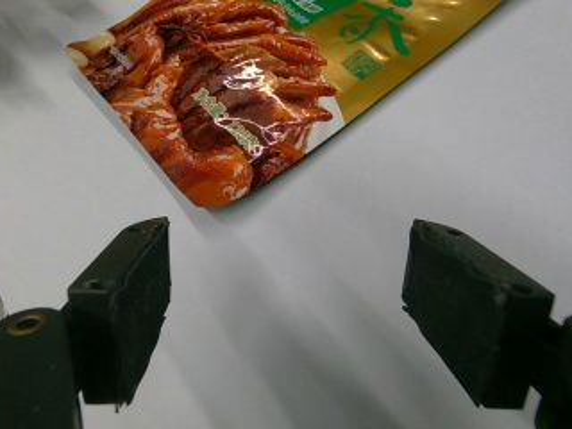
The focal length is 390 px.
Operator: Say the depth of the spot at pixel (538, 90). A rough figure will do.
Robot: roughly 165mm
Operator: Say the depth of the spot at pixel (565, 34). A rough figure will do.
Robot: roughly 178mm
Operator: Say the depth of the spot at pixel (104, 329). A rough figure will do.
Robot: roughly 62mm
Operator: Say the depth of the spot at pixel (281, 38). A rough figure will do.
Robot: roughly 191mm
Operator: Say the depth of the spot at pixel (395, 401). A rough figure will do.
Robot: roughly 115mm
Operator: Say the depth of the spot at pixel (390, 270). A rough figure will do.
Robot: roughly 135mm
